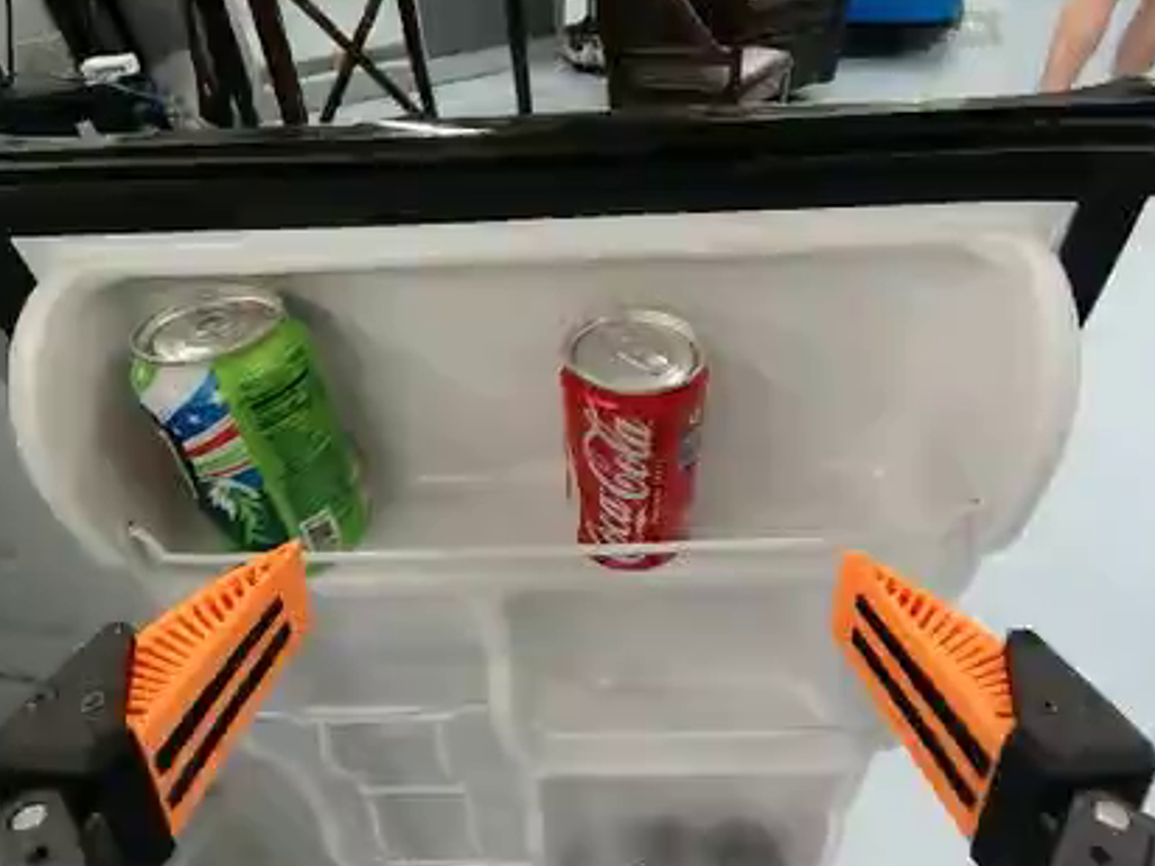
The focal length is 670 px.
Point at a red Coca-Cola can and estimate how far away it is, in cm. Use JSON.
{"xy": [634, 433], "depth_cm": 24.4}
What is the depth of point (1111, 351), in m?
1.486
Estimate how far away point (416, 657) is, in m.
0.341
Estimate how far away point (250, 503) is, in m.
0.264
